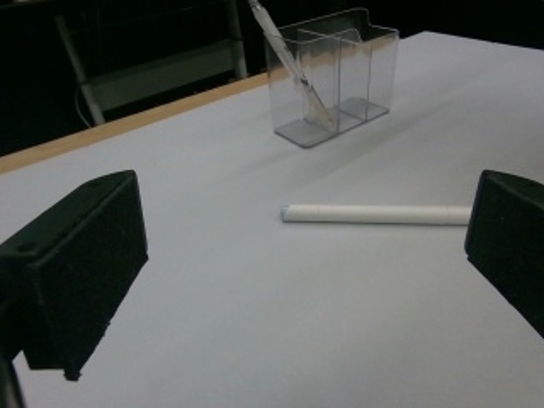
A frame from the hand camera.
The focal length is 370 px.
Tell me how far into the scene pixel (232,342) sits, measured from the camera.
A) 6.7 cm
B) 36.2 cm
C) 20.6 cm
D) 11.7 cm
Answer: C
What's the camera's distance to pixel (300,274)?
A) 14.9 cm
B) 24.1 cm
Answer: B
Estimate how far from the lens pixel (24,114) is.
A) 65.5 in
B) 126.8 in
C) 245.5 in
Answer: A
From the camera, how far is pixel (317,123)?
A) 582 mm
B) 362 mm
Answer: B
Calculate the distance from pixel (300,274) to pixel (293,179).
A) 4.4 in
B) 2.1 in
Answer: A
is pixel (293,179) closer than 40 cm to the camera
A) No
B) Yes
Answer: B
